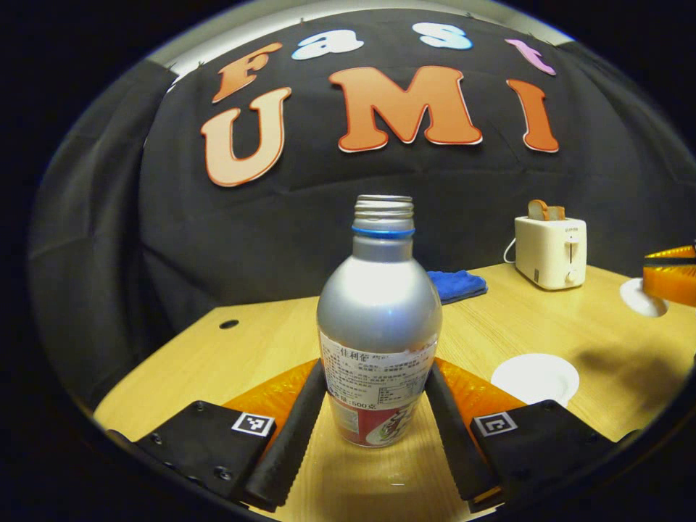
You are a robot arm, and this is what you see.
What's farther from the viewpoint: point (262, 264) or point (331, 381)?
point (262, 264)
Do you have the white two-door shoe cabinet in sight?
No.
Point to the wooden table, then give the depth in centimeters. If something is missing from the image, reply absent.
(559, 325), 22.0 cm
